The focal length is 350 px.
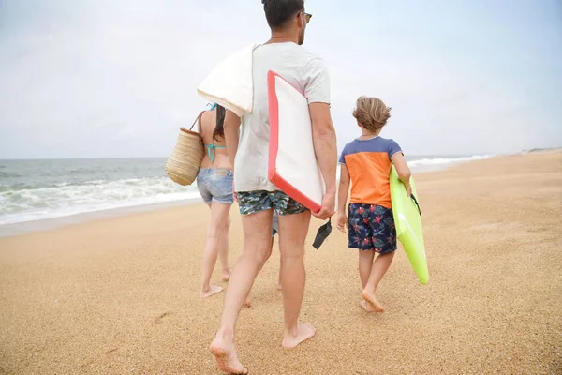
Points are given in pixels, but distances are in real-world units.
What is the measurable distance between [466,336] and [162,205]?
796 cm

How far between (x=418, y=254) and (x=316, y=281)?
3.41 ft

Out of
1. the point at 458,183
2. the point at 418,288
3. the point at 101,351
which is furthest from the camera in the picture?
the point at 458,183

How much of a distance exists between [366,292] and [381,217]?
51 cm

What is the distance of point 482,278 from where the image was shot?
2779 mm

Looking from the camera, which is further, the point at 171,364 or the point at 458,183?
the point at 458,183

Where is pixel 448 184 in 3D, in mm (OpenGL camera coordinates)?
(4300, 84, -9039)

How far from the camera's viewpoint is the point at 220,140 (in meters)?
2.83

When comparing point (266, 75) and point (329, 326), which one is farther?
point (329, 326)

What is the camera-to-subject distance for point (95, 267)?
379 cm

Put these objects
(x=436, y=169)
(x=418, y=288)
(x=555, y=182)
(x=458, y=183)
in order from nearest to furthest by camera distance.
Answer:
(x=418, y=288)
(x=555, y=182)
(x=458, y=183)
(x=436, y=169)

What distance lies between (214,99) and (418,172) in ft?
55.3

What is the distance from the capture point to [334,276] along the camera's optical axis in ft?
10.3

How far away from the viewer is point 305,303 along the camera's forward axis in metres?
2.63

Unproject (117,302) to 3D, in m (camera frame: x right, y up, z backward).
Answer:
(-1.32, -0.93, -2.84)

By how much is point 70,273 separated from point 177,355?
89.1 inches

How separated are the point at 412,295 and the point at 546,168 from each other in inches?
495

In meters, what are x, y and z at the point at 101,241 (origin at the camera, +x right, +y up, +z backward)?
(-2.56, -0.77, -5.02)

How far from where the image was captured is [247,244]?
6.15 ft

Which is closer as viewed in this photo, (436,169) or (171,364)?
(171,364)

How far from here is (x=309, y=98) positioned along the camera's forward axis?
1758mm

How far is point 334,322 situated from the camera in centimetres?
231

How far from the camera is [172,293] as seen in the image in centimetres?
297
